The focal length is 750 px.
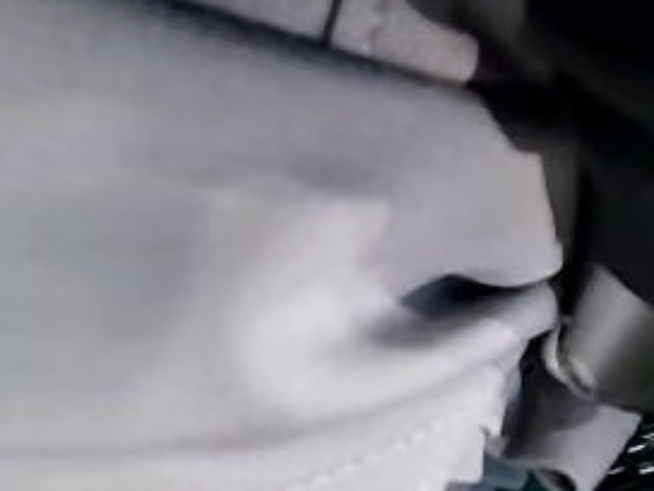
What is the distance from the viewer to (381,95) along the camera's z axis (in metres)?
0.07

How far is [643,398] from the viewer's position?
0.10 m

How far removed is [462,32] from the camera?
2.88 inches

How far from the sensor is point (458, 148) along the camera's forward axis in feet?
0.24

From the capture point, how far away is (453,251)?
0.07m

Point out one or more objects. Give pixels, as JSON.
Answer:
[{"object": "cloth", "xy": [54, 306]}]

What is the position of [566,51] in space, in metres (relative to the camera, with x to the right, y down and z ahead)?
(0.022, -0.018, 0.068)

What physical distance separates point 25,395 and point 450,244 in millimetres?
43

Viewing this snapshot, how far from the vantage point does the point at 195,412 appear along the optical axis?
72 mm

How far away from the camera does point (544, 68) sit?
7.2cm

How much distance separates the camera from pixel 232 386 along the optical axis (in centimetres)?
7.0

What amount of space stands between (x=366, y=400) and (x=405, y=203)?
2.0 centimetres

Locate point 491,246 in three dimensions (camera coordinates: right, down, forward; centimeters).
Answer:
(1.7, 0.0, 7.5)
